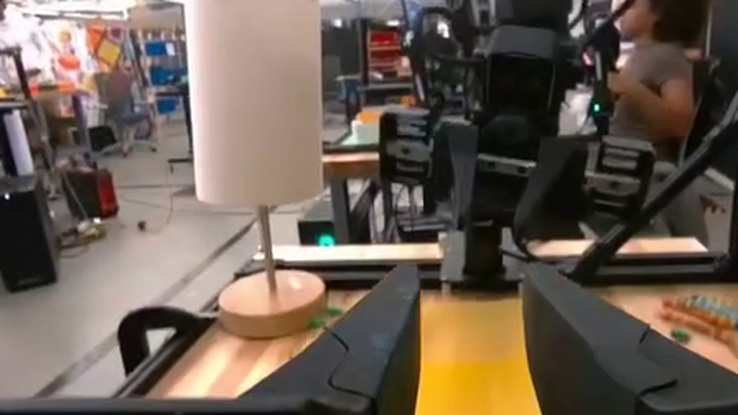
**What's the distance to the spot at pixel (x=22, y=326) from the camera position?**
292.2cm

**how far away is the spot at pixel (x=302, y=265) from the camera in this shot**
87.5cm

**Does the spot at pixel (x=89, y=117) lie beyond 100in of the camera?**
yep

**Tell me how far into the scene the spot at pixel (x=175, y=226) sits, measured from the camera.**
435.1cm

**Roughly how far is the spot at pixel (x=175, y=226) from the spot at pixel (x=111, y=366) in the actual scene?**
202.5cm

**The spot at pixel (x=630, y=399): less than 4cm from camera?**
nope

